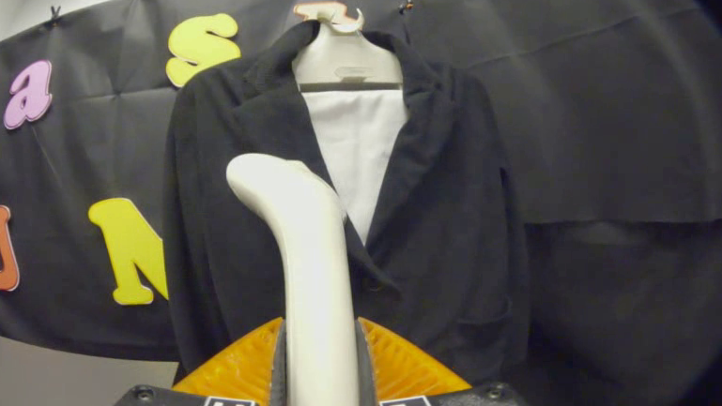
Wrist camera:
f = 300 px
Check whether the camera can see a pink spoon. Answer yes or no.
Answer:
no
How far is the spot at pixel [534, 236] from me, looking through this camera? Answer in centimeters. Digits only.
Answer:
52.0
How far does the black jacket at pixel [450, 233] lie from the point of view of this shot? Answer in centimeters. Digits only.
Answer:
32.1
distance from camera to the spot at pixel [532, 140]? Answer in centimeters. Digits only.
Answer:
49.1
